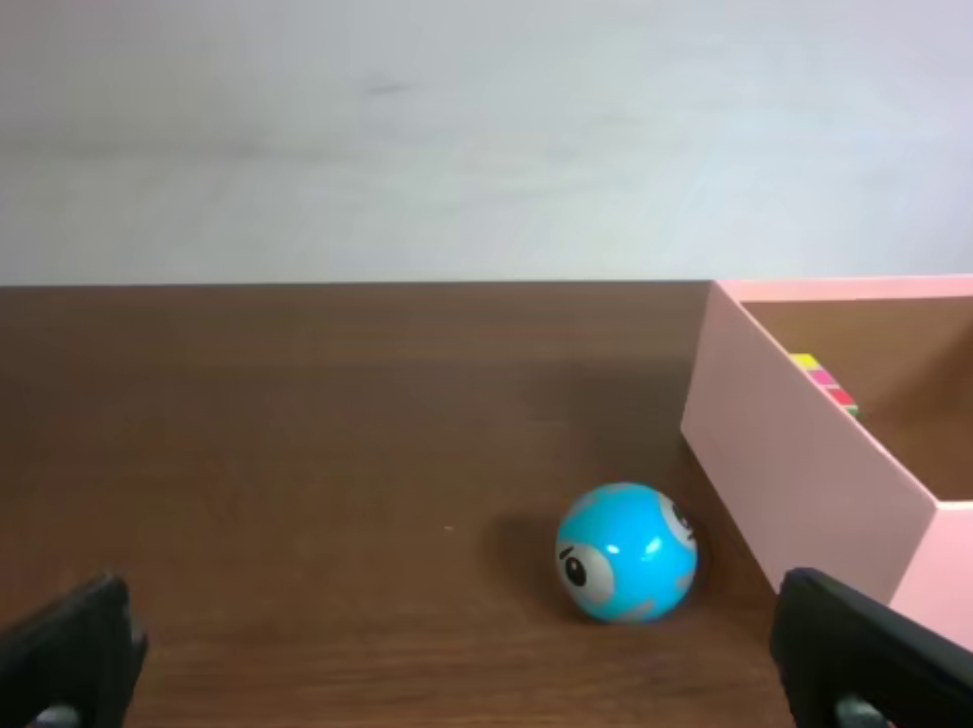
The blue ball — how wide is it in reality, in meters?
The blue ball: about 0.056 metres.

